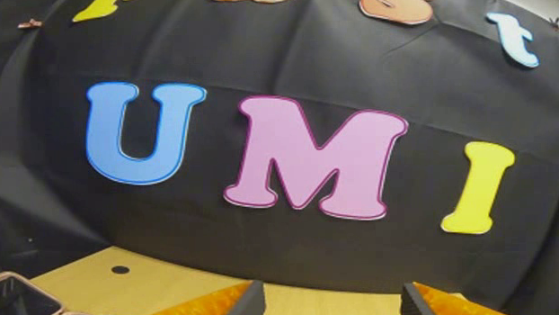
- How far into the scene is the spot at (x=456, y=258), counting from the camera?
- 23.1 in.
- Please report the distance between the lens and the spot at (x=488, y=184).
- 21.8 in.
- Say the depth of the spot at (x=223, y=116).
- 23.9 in.
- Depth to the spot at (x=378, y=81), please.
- 22.4 in.
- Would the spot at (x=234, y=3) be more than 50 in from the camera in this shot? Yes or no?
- No.
